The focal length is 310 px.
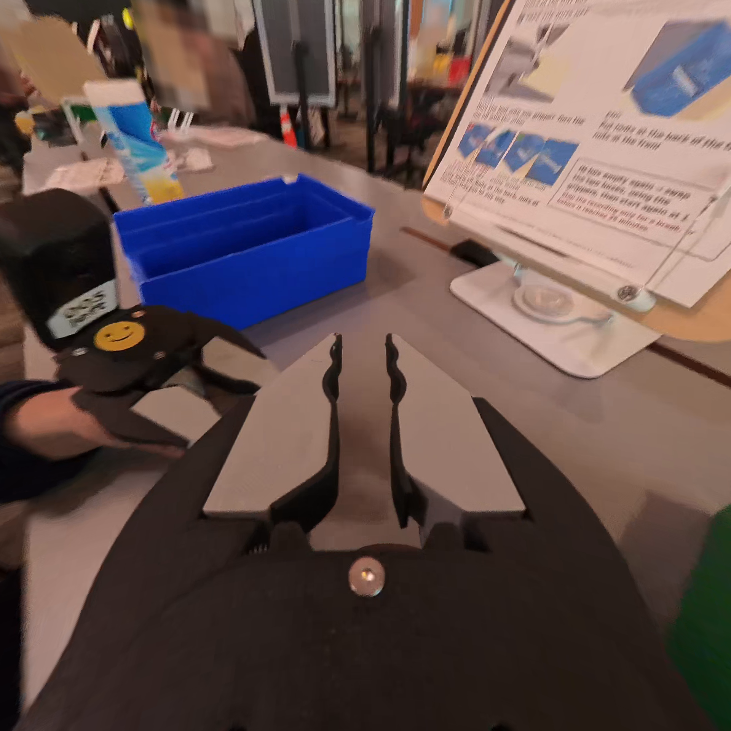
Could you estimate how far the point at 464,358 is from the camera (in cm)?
35.4

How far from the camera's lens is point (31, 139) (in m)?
1.535

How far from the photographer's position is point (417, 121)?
2485 mm

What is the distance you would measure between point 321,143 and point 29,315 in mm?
4767

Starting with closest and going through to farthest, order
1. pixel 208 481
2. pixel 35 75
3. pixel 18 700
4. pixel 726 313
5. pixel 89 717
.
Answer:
pixel 89 717 < pixel 208 481 < pixel 726 313 < pixel 18 700 < pixel 35 75

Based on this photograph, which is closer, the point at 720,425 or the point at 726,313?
the point at 726,313

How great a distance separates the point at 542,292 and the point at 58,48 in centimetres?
181.3

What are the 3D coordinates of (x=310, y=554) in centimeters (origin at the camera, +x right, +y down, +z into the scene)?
(-0.9, 3.2, 5.3)

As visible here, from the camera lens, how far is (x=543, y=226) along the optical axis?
28.0cm

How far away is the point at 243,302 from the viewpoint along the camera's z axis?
0.367 m

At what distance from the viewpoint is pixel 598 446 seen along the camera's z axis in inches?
10.78

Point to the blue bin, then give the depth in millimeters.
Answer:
(253, 253), 331 millimeters

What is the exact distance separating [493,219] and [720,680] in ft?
1.100

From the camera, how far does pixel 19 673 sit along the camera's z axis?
0.277 m

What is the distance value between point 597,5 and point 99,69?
5.568 ft

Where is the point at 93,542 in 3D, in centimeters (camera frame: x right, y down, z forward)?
(-20.3, 13.1, 22.8)

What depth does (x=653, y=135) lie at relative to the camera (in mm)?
231

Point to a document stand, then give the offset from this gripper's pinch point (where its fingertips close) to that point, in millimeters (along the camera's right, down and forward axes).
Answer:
[554,300], offset (251, -71, 253)

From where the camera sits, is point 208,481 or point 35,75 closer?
point 208,481
